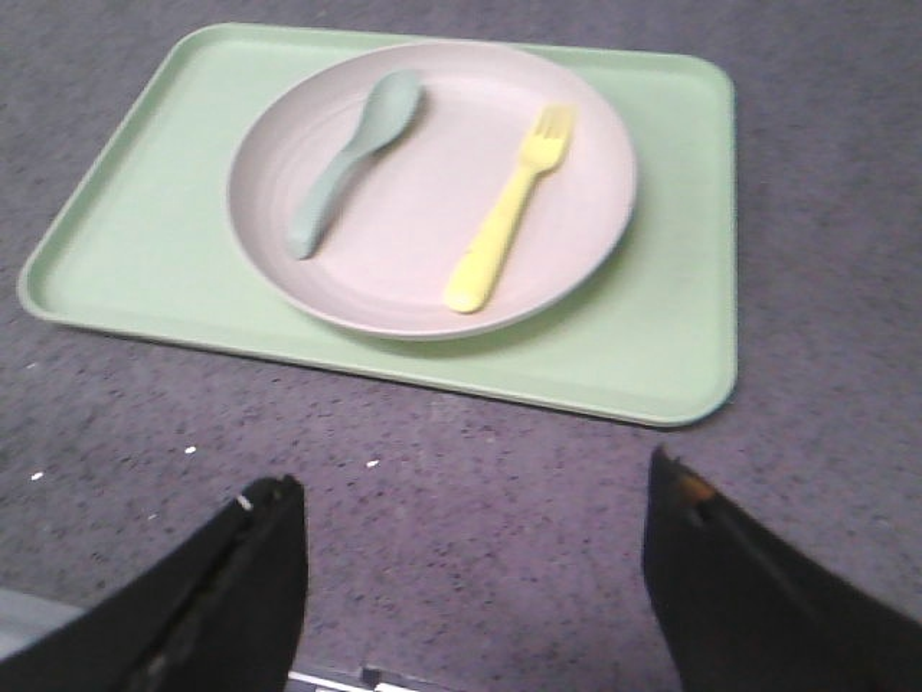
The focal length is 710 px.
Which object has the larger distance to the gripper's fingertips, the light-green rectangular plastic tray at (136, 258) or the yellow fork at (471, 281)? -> The light-green rectangular plastic tray
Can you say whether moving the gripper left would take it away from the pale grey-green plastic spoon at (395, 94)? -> No
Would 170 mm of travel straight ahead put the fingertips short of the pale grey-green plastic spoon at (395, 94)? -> Yes
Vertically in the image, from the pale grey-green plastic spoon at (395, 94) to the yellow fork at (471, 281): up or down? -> Down
